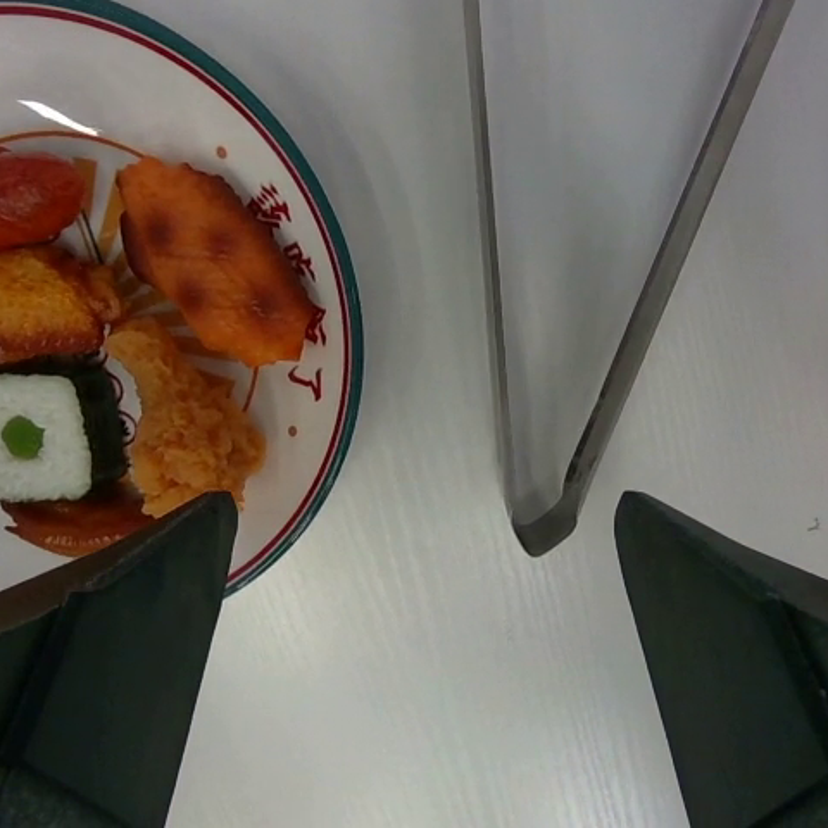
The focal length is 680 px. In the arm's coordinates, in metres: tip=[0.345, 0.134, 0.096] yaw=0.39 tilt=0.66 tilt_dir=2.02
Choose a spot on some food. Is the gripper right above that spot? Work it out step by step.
Food: at (192, 240)
Spot straight below the gripper: (438, 424)
Error right in the picture: about -0.071 m
Error up in the picture: about 0.062 m
Picture right, in the arm's axes = (cos(yaw), sin(yaw)) = (cos(0.39), sin(0.39)) = (0.925, 0.380)
Picture up, in the arm's axes = (-sin(yaw), cos(yaw)) = (-0.380, 0.925)
Move = error right * picture right + error up * picture up = -0.071 * (0.925, 0.380) + 0.062 * (-0.380, 0.925) = (-0.089, 0.030) m
New position = tip + move = (0.345, 0.134) + (-0.089, 0.030) = (0.256, 0.164) m
Distance to move = sqrt((-0.089)^2 + 0.030^2) = 0.094 m
Lined up (within 0.02 m)? 0.094 >= 0.02, so no
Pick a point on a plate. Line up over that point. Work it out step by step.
Plate: at (88, 81)
Spot straight below the gripper: (438, 424)
Error right in the picture: about -0.102 m
Error up in the picture: about 0.108 m
Picture right, in the arm's axes = (cos(yaw), sin(yaw)) = (cos(0.39), sin(0.39)) = (0.925, 0.380)
Picture up, in the arm's axes = (-sin(yaw), cos(yaw)) = (-0.380, 0.925)
Move = error right * picture right + error up * picture up = -0.102 * (0.925, 0.380) + 0.108 * (-0.380, 0.925) = (-0.135, 0.061) m
New position = tip + move = (0.345, 0.134) + (-0.135, 0.061) = (0.210, 0.195) m
Distance to move = sqrt((-0.135)^2 + 0.061^2) = 0.148 m
Lined up before moving (within 0.02 m)? 0.148 >= 0.02, so no
